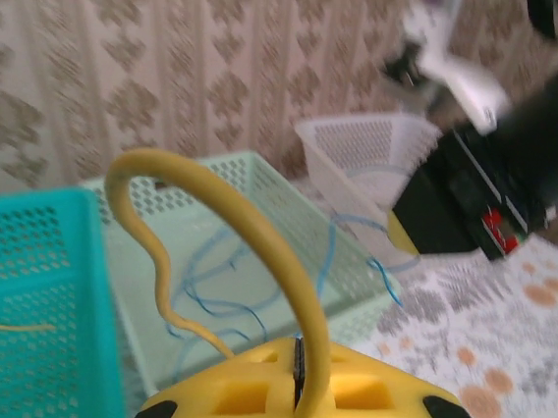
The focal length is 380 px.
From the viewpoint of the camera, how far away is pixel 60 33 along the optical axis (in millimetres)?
440

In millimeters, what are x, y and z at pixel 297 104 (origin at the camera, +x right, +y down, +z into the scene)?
(32, -182, 669)

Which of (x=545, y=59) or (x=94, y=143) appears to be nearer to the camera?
(x=94, y=143)

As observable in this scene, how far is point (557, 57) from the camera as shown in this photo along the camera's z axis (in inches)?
22.71

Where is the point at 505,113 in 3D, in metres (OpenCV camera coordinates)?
(0.116, -0.049, 0.191)

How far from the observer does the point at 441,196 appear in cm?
20.7

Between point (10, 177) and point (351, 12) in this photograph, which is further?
point (351, 12)

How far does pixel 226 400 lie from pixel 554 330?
53.3 cm

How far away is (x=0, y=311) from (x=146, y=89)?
1.039 ft

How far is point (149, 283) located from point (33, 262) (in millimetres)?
133

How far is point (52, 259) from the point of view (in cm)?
45.8

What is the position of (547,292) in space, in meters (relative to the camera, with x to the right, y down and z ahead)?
(0.371, 0.116, 0.508)

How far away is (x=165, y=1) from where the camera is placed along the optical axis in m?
0.479

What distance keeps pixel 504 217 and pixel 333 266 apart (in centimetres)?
31.4

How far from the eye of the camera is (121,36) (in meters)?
0.473

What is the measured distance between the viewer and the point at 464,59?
0.707 meters

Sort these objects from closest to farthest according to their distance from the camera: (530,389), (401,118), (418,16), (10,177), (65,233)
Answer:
(418,16), (530,389), (65,233), (10,177), (401,118)

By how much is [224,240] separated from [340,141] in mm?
300

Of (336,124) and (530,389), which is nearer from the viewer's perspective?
(530,389)

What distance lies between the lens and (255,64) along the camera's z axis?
587mm

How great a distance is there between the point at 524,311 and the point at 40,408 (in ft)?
1.799

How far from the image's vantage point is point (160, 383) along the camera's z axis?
0.369 meters

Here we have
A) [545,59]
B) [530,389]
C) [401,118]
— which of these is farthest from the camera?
[401,118]
